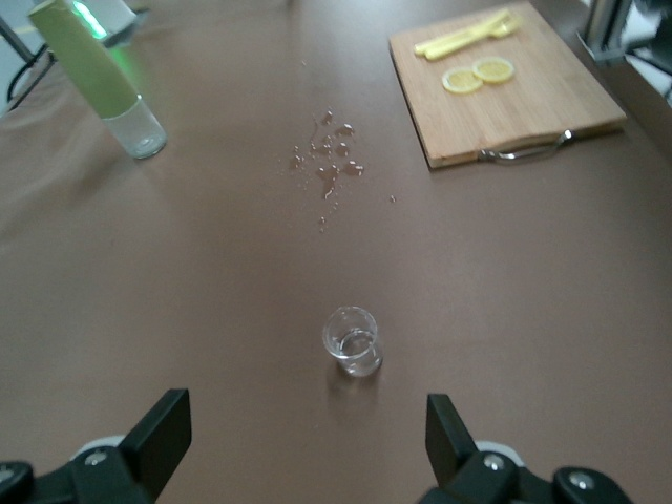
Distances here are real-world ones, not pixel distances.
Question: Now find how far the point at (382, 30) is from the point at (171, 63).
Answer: ~459 mm.

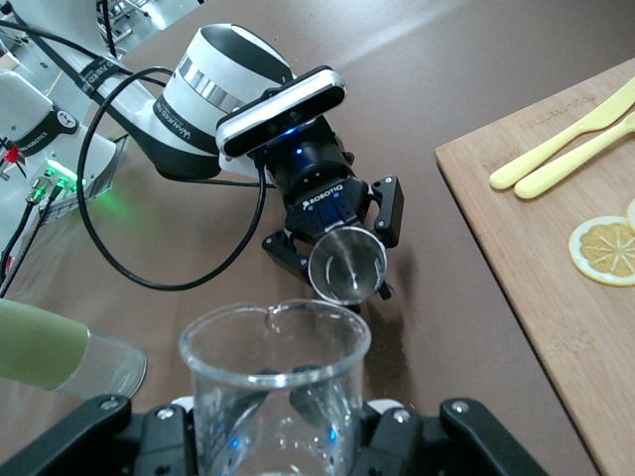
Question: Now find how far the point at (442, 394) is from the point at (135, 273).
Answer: ~477 mm.

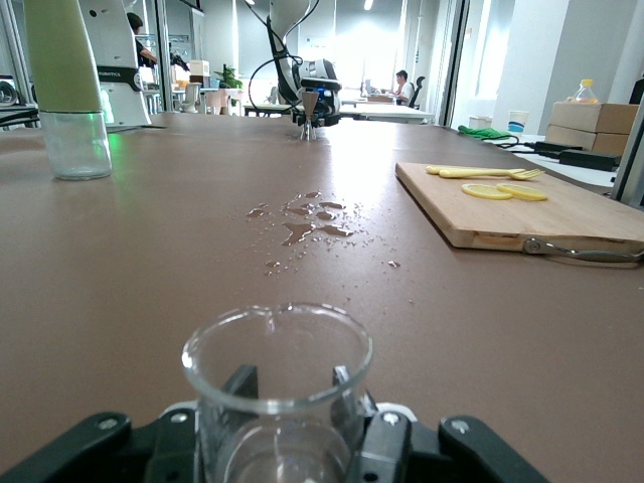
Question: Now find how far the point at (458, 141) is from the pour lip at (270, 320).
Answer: ~1113 mm.

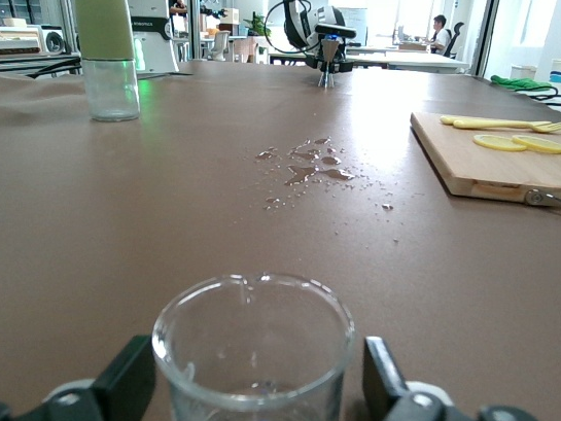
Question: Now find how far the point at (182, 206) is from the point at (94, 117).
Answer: ~352 mm.

